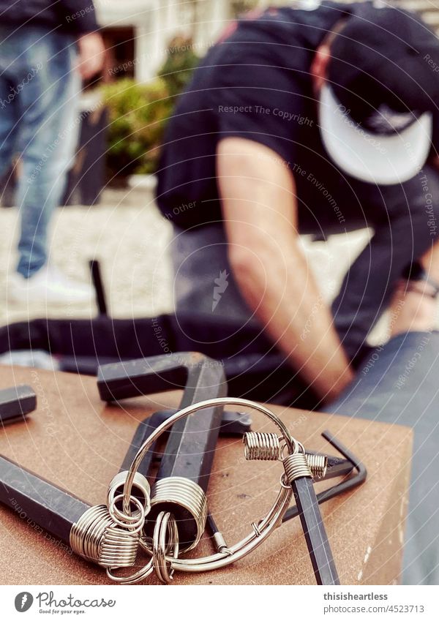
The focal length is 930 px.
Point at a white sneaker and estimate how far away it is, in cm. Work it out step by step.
Position in the image: (47, 288)
Endpoints: (6, 285), (94, 292)
Size in the image = √((94 − 6)² + (292 − 285)²) = 88 px
True size ≈ 28.0 cm
Distance from the camera = focal length × true size / size in the image = 930 × 28.0 / 88 = 295.9 cm
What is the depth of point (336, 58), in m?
2.047
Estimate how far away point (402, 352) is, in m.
1.881
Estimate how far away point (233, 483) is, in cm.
140.9
